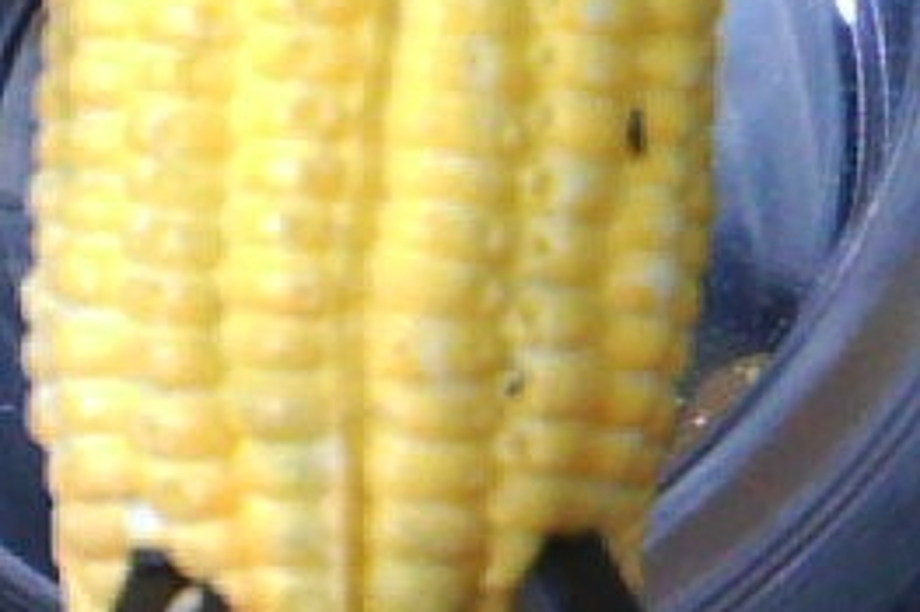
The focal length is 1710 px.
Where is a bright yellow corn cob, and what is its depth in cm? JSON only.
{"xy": [372, 162], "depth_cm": 10.6}
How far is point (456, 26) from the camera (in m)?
0.106
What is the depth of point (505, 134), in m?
0.107
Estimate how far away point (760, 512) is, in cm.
18.6
